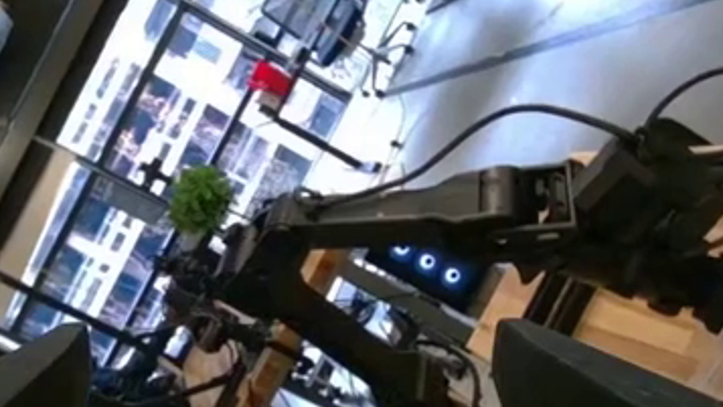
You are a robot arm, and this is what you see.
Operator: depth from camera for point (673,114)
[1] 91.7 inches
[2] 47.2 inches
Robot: 1
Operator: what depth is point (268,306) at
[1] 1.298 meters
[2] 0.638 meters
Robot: 2
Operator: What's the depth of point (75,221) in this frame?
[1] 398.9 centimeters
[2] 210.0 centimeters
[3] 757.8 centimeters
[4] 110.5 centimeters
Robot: 1
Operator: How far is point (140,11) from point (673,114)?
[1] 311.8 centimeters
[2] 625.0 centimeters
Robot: 1
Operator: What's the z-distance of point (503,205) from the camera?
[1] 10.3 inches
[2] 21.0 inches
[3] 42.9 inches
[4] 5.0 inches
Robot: 2
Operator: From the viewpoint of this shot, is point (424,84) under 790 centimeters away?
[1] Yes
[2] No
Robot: 1
